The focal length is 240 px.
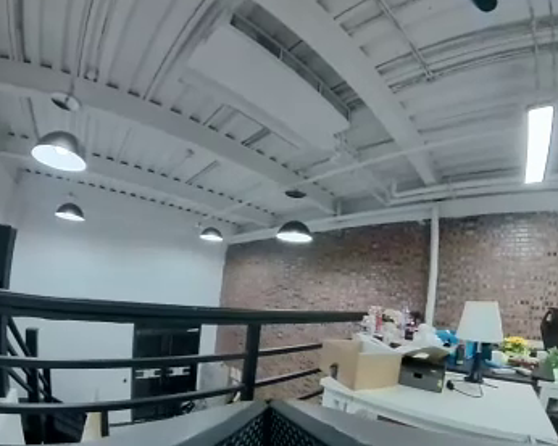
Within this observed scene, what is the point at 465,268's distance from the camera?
2.894 metres

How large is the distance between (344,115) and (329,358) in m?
2.122

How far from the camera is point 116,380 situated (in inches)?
154.44

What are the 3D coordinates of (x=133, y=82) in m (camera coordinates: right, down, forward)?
(-1.449, -1.505, 2.197)

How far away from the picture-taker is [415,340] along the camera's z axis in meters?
1.323

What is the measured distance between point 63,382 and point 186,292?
3525 millimetres

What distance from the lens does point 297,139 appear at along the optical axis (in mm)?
2579

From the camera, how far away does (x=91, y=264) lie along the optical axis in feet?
14.253

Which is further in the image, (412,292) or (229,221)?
(229,221)

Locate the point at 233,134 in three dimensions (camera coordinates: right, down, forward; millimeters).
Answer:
(-571, -1141, 3088)

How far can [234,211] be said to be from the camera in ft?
17.789

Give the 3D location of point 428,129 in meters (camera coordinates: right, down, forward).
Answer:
(1.669, -1.115, 2.553)

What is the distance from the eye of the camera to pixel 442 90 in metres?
2.006

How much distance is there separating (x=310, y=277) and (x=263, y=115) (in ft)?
10.988

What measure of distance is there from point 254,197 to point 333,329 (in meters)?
2.959

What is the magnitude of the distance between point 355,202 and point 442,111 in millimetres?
2462

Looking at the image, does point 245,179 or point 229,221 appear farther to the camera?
point 229,221

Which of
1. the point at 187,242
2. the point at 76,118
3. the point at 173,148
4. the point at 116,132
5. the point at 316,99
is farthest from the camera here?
the point at 187,242

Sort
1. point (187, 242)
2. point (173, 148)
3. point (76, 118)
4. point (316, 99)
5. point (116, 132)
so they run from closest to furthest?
point (316, 99) → point (76, 118) → point (116, 132) → point (173, 148) → point (187, 242)

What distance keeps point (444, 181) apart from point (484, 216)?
773mm

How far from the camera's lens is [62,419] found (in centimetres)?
239.4

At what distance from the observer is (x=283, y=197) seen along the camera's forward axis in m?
4.953

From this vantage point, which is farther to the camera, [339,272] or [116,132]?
[339,272]
